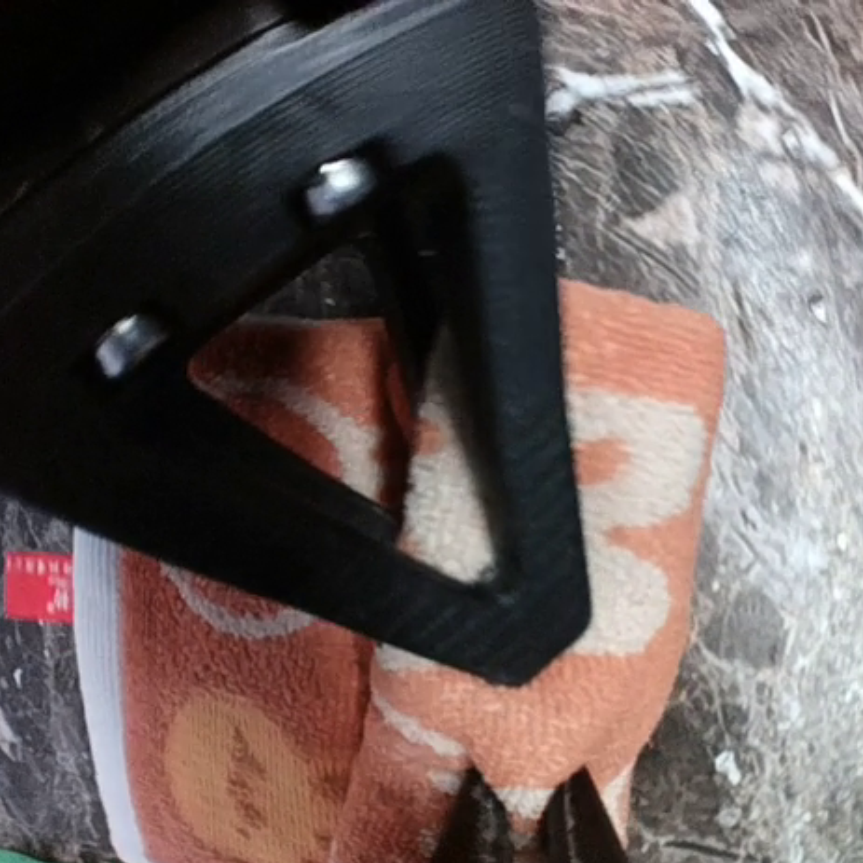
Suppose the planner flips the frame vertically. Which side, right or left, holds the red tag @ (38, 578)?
left
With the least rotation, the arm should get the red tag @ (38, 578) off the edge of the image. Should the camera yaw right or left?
right
